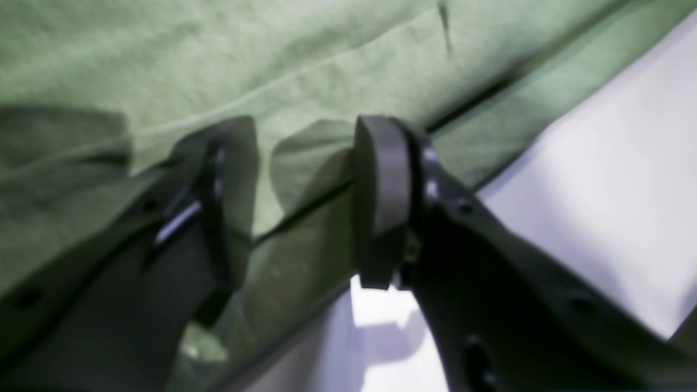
Q1. Along the viewing direction, how far away is the point at (653, 158), in cm? Tell me briefly.
A1. Somewhere near 17.7 cm.

Q2. Depth of the point at (390, 213) from the viewer, in cm? Tell me briefly.
A2. About 8.8 cm from the camera.

Q3. How far into the scene is the point at (323, 4), counting from the camera, in cm? Tell me briefly.
A3. Its depth is about 14.0 cm.

Q4. the depth at the point at (286, 39), in cm? Tell me briefly.
A4. 13.5 cm.

Q5. The point at (365, 33) — depth, in cm? Tell me briefly.
A5. 15.0 cm from the camera.

